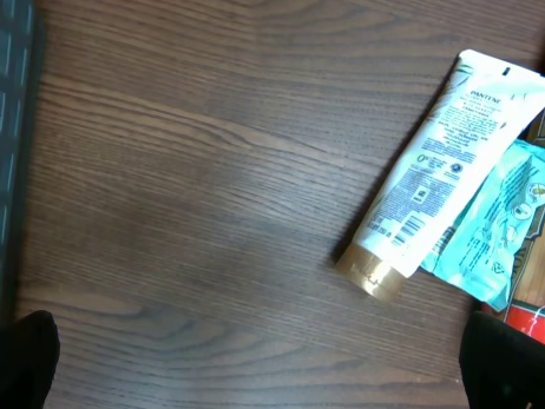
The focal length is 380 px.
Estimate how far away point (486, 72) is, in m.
0.30
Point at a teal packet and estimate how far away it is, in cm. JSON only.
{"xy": [532, 177], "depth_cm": 27.8}
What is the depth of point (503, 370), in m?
0.07
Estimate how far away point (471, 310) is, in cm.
31.9
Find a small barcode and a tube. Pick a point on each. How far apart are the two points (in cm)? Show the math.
Small barcode: pixel (412, 225), depth ~ 27.1 cm
Tube: pixel (496, 96), depth ~ 28.7 cm
Gap across the image ~ 12.0 cm
Depth gap = 28.7 - 27.1 = 1.6 cm
Total distance = sqrt(gap across the image**2 + depth gap**2) = sqrt(12.0**2 + 1.6**2) = 12.1 cm
